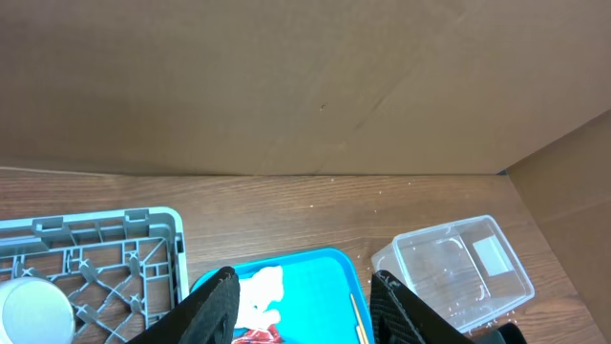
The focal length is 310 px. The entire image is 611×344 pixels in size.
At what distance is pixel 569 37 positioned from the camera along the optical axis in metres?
0.462

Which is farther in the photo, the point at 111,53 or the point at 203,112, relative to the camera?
the point at 203,112

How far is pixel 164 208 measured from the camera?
43.5 cm

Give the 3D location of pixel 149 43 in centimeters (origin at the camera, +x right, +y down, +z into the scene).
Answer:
(-16.4, -13.4, 32.0)

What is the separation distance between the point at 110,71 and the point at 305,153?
0.345 metres

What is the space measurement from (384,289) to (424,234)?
59.5 cm

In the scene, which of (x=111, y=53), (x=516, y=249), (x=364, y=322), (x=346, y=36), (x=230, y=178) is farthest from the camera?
(x=516, y=249)

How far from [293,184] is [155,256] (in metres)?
0.300

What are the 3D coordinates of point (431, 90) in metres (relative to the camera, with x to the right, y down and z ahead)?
(0.202, -0.134, 0.503)

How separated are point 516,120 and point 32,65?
832 mm

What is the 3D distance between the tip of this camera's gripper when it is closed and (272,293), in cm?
45.3

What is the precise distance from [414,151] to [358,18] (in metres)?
0.424

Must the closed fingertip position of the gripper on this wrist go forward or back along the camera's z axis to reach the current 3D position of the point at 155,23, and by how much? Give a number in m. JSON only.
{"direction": "forward", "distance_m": 0.207}

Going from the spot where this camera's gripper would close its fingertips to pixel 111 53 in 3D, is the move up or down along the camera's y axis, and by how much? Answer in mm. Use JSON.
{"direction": "up", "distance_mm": 158}

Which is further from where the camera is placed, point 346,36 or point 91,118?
point 91,118

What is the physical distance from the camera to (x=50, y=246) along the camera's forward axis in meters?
0.421

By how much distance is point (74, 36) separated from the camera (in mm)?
298

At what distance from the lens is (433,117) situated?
0.582 meters

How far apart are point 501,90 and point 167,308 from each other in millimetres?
661

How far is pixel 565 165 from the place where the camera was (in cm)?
86.2

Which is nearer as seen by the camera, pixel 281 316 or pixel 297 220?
pixel 281 316

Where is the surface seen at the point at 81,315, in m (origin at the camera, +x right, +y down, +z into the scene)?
(-0.290, 0.185, 0.395)

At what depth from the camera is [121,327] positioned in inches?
16.55

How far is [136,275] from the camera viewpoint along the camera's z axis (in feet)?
1.492

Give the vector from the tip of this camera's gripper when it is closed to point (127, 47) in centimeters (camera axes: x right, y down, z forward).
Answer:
(-18.5, -16.3, 22.3)

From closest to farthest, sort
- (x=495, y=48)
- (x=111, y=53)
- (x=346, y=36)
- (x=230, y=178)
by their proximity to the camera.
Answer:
(x=111, y=53), (x=346, y=36), (x=495, y=48), (x=230, y=178)

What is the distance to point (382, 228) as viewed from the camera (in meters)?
0.703
